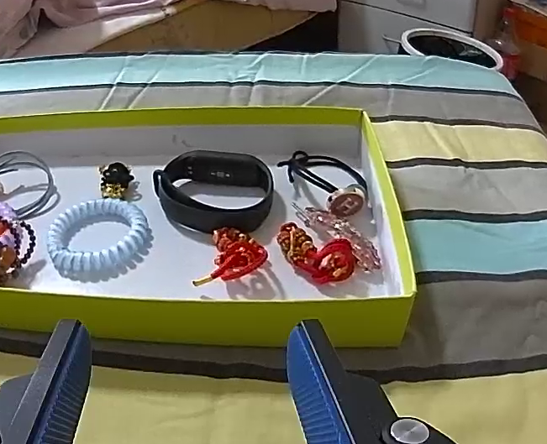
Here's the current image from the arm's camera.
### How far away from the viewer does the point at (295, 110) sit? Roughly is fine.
About 31 cm.

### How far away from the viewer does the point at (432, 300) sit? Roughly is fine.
About 24 cm.

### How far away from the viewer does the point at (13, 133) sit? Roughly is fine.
About 32 cm.

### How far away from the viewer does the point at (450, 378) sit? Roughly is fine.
About 21 cm.

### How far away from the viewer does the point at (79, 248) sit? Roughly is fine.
About 26 cm.

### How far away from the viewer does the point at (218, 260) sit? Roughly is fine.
About 24 cm.

